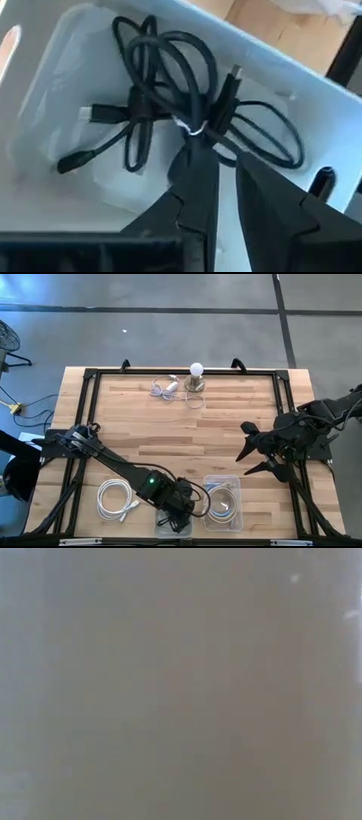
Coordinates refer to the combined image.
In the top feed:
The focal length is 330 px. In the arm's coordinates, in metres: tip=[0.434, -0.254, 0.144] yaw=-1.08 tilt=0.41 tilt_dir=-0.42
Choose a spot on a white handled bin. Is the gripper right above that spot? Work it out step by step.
White handled bin: at (2, 38)
Where the gripper would land: (154, 123)
Offset right in the picture ≈ -0.076 m
Offset up in the picture ≈ 0.047 m
Picture right, in the arm's axes = (cos(yaw), sin(yaw)) = (cos(-1.08), sin(-1.08)) = (0.471, -0.882)
Picture up, in the arm's axes = (-sin(yaw), cos(yaw)) = (0.882, 0.471)
Move = offset right * picture right + offset up * picture up = -0.076 * (0.471, -0.882) + 0.047 * (0.882, 0.471) = (0.006, 0.089) m
New position = tip + move = (0.434, -0.254) + (0.006, 0.089) = (0.440, -0.165) m
Distance to move = sqrt(0.006^2 + 0.089^2) = 0.089 m
Lined up (within 0.02 m)? 0.089 >= 0.02, so no
